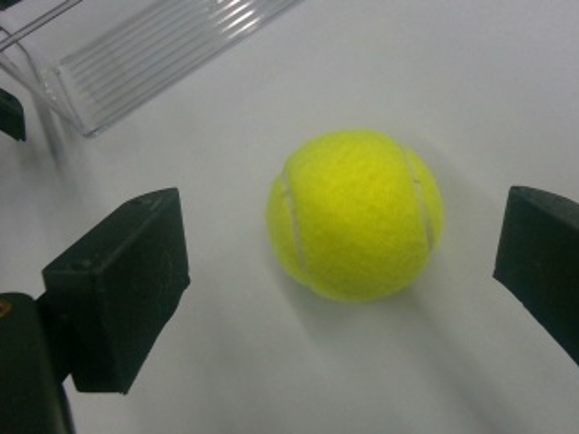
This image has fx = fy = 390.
(1) the yellow-green tennis ball, width
I need it in mm.
Solution: 58mm
(2) Camera distance of the yellow-green tennis ball in mm?
Solution: 124mm
